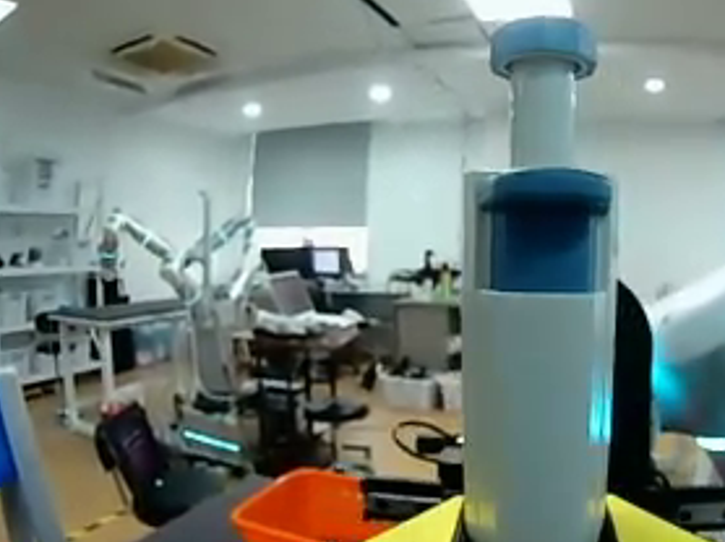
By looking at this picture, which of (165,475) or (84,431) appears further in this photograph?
(84,431)

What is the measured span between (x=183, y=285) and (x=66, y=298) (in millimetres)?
2453

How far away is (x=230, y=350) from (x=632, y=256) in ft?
12.11

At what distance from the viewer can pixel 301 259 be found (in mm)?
6089

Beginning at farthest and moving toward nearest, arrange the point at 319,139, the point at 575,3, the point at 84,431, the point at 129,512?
the point at 319,139 > the point at 84,431 > the point at 575,3 > the point at 129,512

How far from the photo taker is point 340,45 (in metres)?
3.95

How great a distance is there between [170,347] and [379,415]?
9.339 feet

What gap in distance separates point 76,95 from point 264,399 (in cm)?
360.2

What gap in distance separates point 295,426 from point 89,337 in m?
2.88

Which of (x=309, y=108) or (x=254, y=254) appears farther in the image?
(x=309, y=108)

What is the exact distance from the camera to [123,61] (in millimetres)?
3986

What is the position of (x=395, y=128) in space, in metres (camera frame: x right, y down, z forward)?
(0.302, -1.507, 5.799)

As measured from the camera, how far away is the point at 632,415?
0.17 metres

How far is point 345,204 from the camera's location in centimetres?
604.9

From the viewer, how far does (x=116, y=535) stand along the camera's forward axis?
6.482 feet

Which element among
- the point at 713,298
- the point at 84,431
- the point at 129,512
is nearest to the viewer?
the point at 713,298

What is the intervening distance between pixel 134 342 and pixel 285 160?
105.27 inches

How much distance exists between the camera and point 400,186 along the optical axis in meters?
5.76

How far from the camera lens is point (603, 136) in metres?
4.83

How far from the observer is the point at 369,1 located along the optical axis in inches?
123.39

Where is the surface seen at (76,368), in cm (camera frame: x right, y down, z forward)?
(-256.5, 77.9, 435.3)

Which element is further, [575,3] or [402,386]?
[402,386]

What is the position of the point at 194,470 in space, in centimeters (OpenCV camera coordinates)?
(-61.1, 65.3, 176.2)
